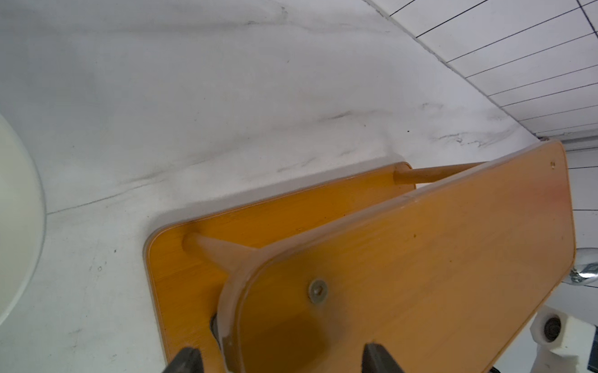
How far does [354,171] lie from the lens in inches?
12.64

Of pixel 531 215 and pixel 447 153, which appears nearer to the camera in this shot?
pixel 531 215

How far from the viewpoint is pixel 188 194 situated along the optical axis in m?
0.214

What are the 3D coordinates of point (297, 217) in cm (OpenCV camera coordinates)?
(-0.2, 2.5, 26.4)

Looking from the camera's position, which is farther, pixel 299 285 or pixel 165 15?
pixel 165 15

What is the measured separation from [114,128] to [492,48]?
18.91 inches

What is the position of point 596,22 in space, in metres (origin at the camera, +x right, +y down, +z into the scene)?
(0.343, -0.180, 0.383)

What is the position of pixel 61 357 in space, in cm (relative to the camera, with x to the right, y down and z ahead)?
(-13.7, 9.2, 16.4)

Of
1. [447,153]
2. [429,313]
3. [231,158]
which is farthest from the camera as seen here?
[447,153]

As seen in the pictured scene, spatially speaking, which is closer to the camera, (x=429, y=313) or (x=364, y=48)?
(x=429, y=313)

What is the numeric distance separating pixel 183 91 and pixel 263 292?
176 millimetres

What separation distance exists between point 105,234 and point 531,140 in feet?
2.369

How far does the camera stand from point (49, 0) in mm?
169

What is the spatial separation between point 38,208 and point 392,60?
0.369m

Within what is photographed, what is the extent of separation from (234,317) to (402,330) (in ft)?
0.246

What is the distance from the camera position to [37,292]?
0.158 meters

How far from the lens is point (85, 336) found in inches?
6.74

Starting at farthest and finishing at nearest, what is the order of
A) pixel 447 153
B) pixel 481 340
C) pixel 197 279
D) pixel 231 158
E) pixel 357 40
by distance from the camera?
pixel 447 153, pixel 357 40, pixel 231 158, pixel 197 279, pixel 481 340

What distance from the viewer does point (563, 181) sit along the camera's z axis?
0.251 metres

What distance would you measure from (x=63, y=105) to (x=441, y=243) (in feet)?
0.715

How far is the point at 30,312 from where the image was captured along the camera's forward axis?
156 mm

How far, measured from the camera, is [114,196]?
18.4cm

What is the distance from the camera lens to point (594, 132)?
0.626 metres
